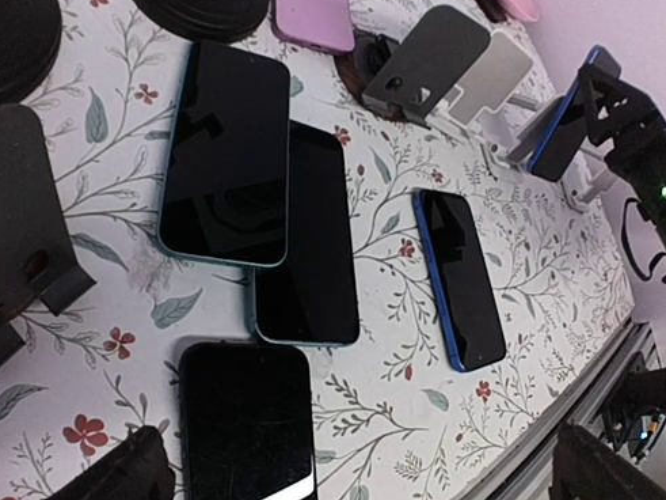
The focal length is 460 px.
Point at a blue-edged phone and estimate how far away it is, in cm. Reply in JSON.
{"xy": [446, 223], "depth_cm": 37.3}
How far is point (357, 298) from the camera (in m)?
0.294
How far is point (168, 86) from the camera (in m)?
0.254
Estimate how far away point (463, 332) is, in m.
0.339
